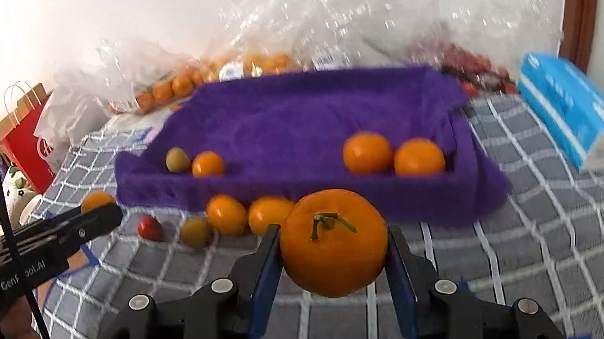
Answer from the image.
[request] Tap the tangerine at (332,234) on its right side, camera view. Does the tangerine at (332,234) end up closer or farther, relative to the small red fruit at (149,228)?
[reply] Closer
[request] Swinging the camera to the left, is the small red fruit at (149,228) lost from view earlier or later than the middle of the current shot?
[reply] Later
